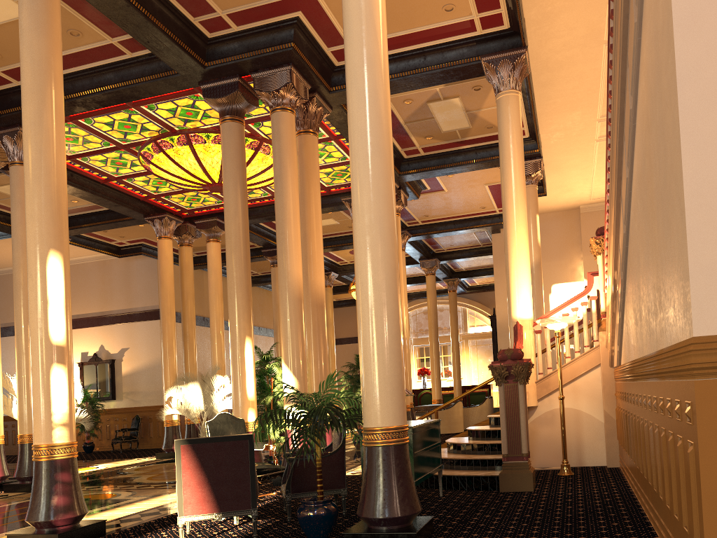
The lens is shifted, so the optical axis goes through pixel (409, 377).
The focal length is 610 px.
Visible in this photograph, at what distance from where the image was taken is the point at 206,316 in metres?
21.5

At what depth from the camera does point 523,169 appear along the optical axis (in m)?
8.71

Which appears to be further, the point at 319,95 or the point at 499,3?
the point at 319,95

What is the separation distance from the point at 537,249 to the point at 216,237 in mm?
8080

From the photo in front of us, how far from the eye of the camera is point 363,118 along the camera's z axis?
4730 millimetres

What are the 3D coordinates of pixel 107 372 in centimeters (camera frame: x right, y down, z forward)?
(-953, -17, 1941)

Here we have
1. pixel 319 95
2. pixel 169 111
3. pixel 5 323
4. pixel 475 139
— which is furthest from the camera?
pixel 5 323

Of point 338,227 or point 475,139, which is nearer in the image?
point 475,139

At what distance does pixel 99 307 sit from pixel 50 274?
1558cm

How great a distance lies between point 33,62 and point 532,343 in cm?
653

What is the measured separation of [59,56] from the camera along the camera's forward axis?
5.78m

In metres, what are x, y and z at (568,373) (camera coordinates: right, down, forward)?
(2.27, -0.05, 8.51)

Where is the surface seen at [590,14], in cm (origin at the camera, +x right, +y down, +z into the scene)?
(251, -509, 854)

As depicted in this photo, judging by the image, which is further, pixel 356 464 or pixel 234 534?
pixel 356 464

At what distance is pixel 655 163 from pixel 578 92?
8.22 m

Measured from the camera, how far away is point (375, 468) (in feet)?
15.3

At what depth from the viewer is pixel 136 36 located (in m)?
7.69

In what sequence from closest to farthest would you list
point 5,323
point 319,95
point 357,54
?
point 357,54 < point 319,95 < point 5,323

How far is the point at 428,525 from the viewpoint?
4.86m

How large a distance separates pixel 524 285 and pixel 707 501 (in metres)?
6.09

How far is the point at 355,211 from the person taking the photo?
4.78m

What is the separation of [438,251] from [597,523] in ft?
58.1

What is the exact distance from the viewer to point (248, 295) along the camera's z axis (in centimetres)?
894
